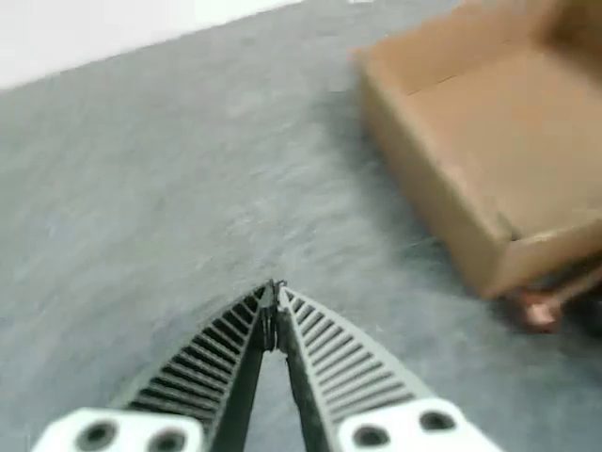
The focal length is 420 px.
Depth of the spot at pixel (285,224) from the viewer (cm)?
About 25.0 centimeters from the camera.
What's the distance to the spot at pixel (147,61) from the camera position (cm)?
Its depth is about 40.9 centimeters.
Q: distance between the spot at pixel (285,224) and the spot at pixel (101,48) (cm)?
Looks like 31.5 centimeters.
Tell me the distance between the spot at pixel (147,61) and the spot at pixel (338,274). Use cm.
Somewhere around 31.0 centimeters.
So which is further, the spot at pixel (313,273) or the spot at pixel (101,48)?
My answer is the spot at pixel (101,48).
54 centimeters: is the spot at pixel (338,274) farther than that from the camera? (yes/no)
no
Find the distance between the spot at pixel (142,43) and the camera. Use cm.
The spot at pixel (142,43) sits about 42.8 centimeters away.
What distance is the spot at pixel (257,204) from the camera at (cm)?
The camera is 26.5 centimeters from the spot at pixel (257,204).
